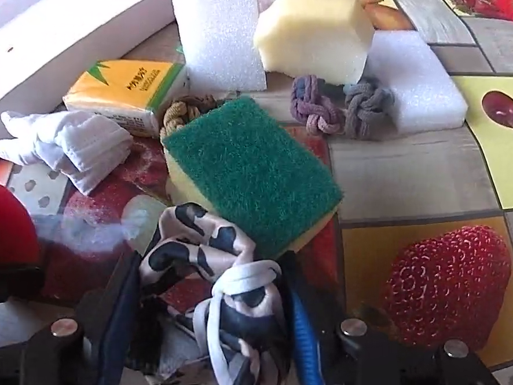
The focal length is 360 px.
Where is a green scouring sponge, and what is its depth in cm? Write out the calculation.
Location: (234, 163)
Opposite edges: (185, 125), (311, 238)
Size in pixels = √((311 - 185)² + (238 - 125)²) = 169 px
Physical size ≈ 6.1 cm
Depth = focal length · physical size / size in pixels = 360 · 6.1 / 169 = 13.0 cm
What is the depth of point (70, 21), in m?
0.351
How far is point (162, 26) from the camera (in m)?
0.305
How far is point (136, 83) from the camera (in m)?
0.221
